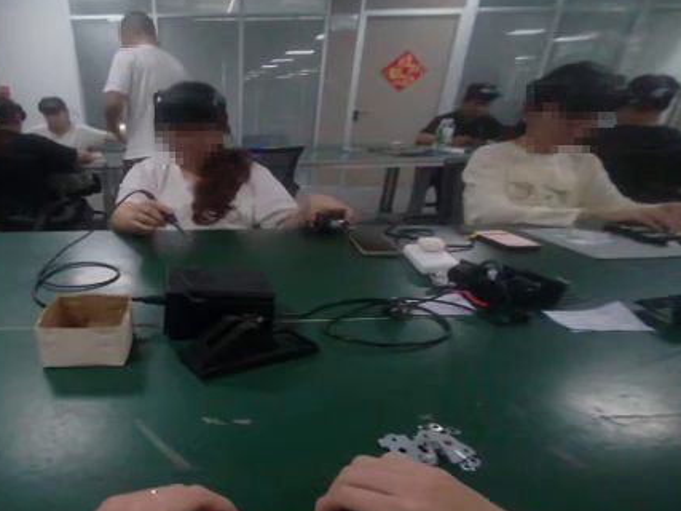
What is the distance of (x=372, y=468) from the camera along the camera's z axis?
0.33m

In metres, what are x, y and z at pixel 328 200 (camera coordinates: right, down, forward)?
(-0.039, -0.168, 1.274)

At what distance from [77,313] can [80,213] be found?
2535mm

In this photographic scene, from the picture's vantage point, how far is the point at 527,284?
84.0 centimetres

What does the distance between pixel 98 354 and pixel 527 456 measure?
439 mm

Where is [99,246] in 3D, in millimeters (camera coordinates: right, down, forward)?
(-514, -36, 1025)

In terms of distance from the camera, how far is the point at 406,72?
591.8 centimetres

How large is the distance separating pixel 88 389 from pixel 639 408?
55.8 cm

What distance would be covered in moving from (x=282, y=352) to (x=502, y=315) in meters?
0.35

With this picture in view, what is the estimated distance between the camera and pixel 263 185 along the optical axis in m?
1.41

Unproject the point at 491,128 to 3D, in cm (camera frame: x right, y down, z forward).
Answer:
(101.6, -118.7, 437.0)

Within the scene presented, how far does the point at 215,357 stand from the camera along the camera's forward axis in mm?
516

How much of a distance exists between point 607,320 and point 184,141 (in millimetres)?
1024

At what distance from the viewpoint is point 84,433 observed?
398mm

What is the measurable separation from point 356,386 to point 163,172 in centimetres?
107.7

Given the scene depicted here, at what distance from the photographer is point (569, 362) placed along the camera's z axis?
2.186 feet

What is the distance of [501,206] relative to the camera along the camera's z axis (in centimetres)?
148.9

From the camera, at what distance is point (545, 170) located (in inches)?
65.97
